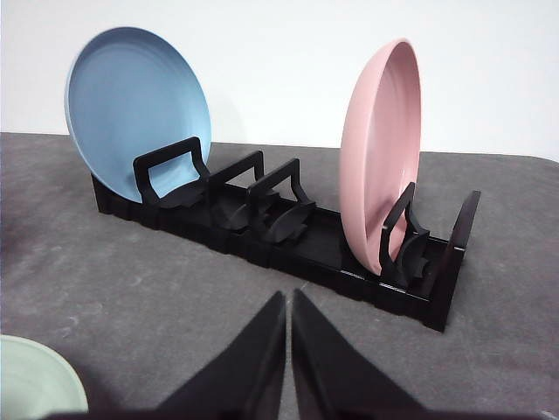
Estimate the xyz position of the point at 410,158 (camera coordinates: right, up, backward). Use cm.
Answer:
(13.2, 5.4, -42.5)

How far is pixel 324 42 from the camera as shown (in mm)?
653

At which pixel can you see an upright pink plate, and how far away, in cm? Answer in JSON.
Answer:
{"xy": [380, 152], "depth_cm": 38.6}

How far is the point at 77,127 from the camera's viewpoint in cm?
39.4

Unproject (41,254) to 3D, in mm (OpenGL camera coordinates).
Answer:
(-246, -45, -398)

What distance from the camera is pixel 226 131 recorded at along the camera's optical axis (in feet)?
2.403

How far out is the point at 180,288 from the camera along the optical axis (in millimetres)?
358

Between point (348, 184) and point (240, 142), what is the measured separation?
0.492 m

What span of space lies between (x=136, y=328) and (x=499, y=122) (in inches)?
26.25

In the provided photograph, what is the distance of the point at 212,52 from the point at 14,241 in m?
0.424

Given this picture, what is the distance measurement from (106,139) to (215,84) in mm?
303

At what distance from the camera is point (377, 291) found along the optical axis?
33.9 cm

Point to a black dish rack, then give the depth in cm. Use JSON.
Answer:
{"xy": [288, 237], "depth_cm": 41.8}

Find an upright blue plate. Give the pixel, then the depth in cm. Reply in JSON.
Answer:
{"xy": [135, 113], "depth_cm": 47.6}

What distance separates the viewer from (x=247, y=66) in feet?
2.225

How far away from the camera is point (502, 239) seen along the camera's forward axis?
455 mm

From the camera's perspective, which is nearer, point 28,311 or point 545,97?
point 28,311

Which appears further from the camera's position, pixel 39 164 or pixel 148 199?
pixel 39 164

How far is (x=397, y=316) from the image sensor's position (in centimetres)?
33.5

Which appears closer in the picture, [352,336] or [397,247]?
[352,336]
